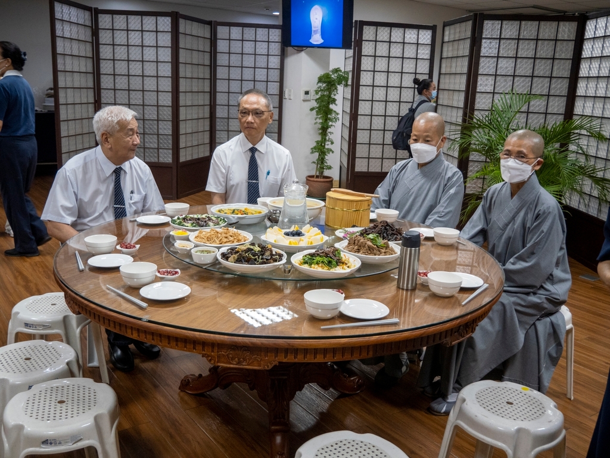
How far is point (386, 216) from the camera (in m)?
2.77
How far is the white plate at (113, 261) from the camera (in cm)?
207.6
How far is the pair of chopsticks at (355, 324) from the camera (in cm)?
161.0
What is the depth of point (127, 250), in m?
2.17
